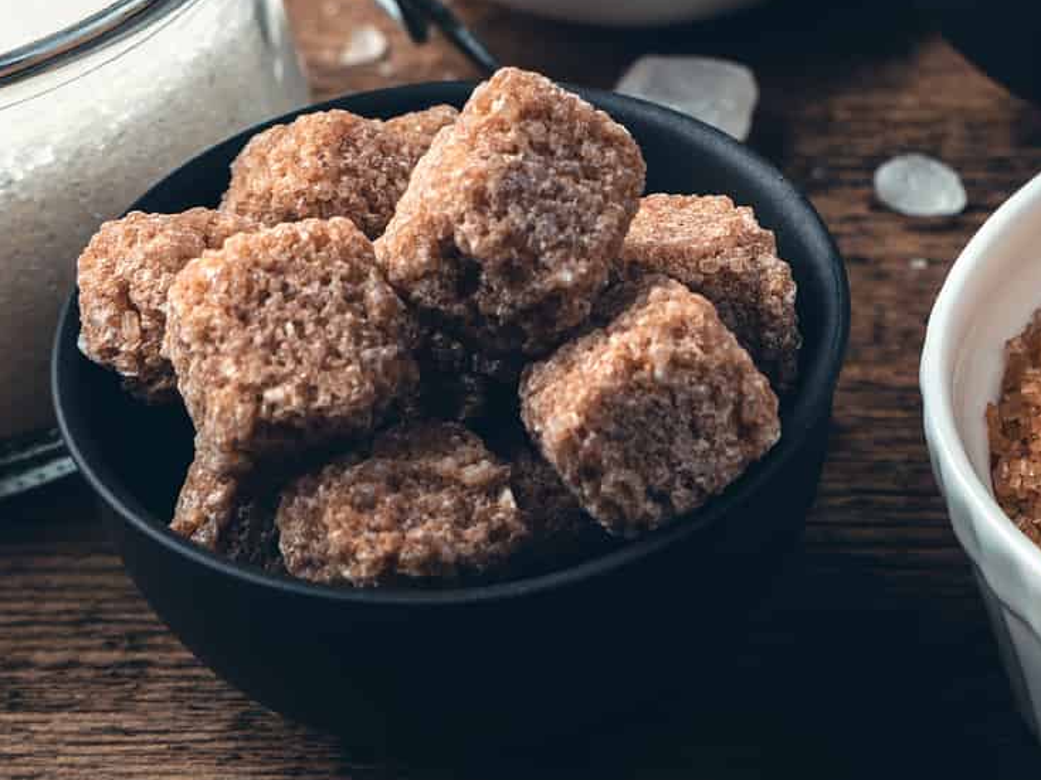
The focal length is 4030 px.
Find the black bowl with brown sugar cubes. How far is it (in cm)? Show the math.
Location: (455, 403)
Endpoints: (64, 438), (840, 368)
Size in pixels = √((840 - 64)² + (438 - 368)²) = 779 px
Real size ≈ 7.6 cm
Distance from the camera = focal length · real size / size in pixels = 4030 · 7.6 / 779 = 39.3 cm
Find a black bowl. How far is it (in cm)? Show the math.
Location: (502, 623)
Endpoints: (153, 604), (828, 427)
Size in pixels = √((828 - 153)² + (604 - 427)²) = 698 px
Real size ≈ 6.8 cm
Distance from the camera = focal length · real size / size in pixels = 4030 · 6.8 / 698 = 39.3 cm
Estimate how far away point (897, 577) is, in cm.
45.0
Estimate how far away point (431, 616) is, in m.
0.383
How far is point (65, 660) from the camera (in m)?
0.441
